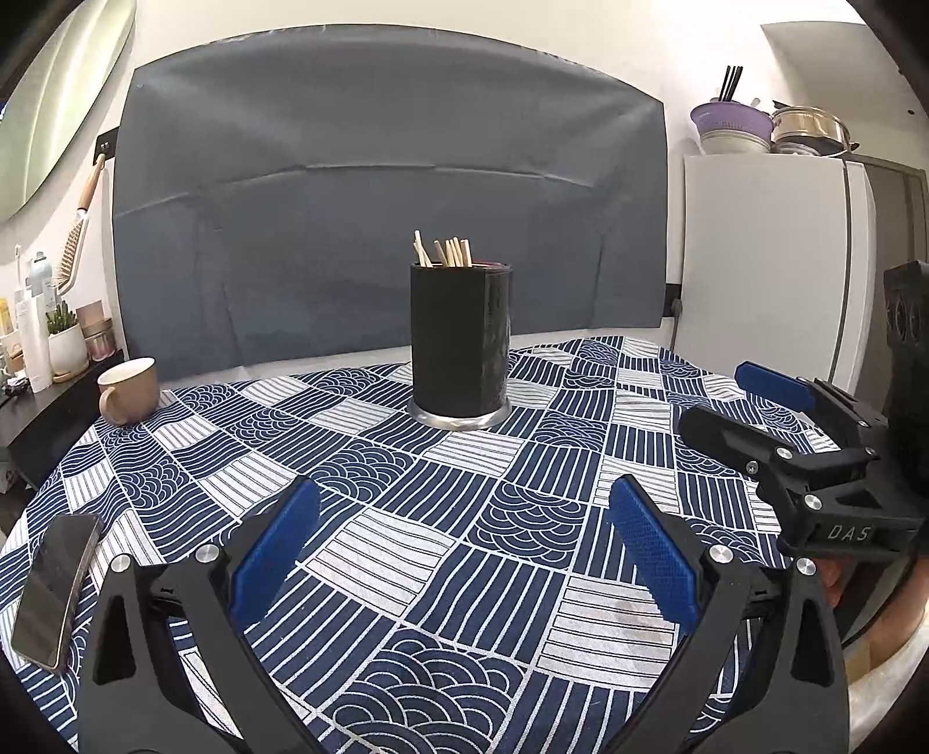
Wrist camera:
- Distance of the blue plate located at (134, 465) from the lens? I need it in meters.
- I can't spot any blue plate.
